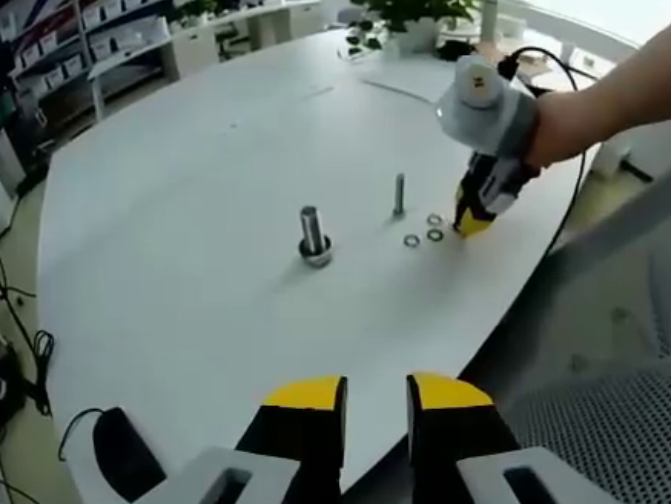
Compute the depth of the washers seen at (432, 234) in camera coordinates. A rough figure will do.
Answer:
Approximately 37 centimetres.
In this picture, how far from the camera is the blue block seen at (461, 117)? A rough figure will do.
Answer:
Not found.
